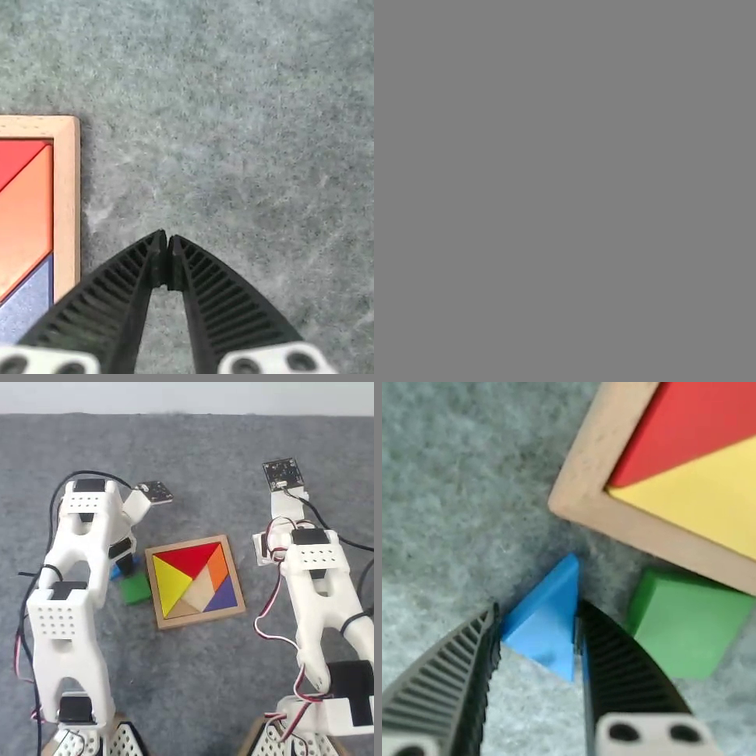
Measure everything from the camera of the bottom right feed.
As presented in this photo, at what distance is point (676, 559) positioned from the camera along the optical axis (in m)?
0.106

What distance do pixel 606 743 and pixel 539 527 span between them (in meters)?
0.059

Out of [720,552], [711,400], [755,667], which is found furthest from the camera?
[755,667]

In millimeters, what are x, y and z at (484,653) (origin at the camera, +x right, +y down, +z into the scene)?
(-23, 23, 99)

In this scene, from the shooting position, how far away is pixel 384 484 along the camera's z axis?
0.304 feet

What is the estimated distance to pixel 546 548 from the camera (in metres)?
0.109

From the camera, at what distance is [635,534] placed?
0.329 ft

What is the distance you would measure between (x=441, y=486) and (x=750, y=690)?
140 mm

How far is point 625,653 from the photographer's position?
99mm

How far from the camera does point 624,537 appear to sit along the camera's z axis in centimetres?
10.0

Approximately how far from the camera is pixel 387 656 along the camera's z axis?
4.67 inches

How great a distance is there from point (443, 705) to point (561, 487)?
0.193ft

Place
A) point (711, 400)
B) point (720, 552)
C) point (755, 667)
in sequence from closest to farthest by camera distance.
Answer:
point (711, 400)
point (720, 552)
point (755, 667)

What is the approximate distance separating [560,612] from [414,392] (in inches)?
2.74

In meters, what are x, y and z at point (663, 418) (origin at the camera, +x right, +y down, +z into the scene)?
(0.021, -0.034, 0.086)

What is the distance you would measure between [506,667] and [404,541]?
0.056m

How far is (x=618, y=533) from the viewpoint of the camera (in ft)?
0.326

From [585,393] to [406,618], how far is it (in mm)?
84

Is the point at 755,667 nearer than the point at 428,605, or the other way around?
the point at 428,605

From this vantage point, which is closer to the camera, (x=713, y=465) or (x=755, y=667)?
(x=713, y=465)

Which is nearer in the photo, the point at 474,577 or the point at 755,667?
the point at 474,577

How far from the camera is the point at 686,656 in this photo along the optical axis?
0.125 metres

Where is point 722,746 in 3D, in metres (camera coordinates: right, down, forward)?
(0.068, 0.079, 0.168)
